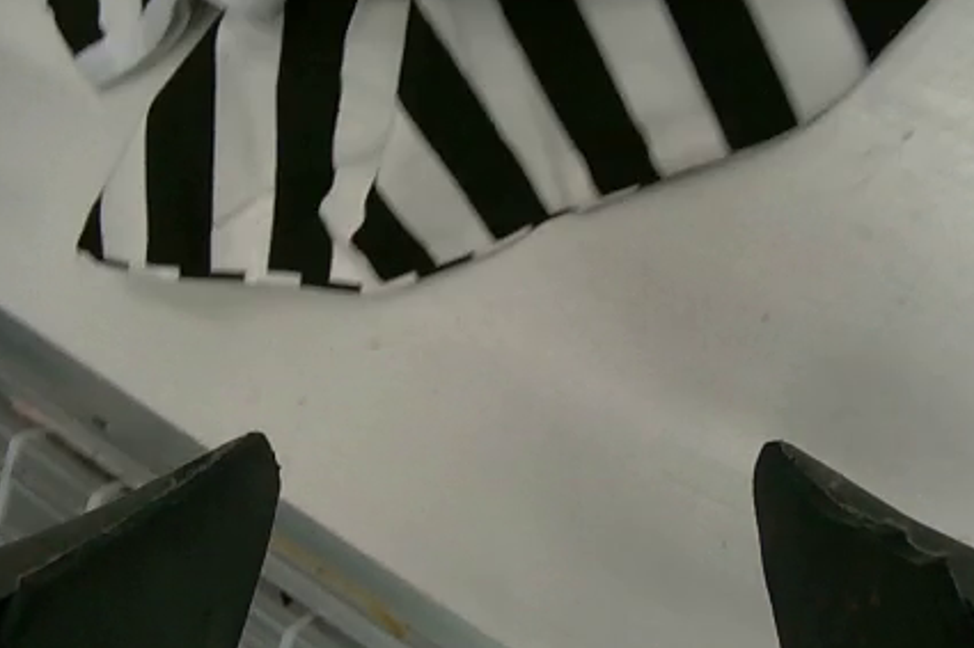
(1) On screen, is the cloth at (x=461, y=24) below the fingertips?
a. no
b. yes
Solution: a
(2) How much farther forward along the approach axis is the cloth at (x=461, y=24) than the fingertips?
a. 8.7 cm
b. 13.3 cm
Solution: b
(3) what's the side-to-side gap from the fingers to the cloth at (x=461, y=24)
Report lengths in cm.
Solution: Left by 1.8 cm
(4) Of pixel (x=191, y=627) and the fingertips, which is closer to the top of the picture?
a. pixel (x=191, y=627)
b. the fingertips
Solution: b
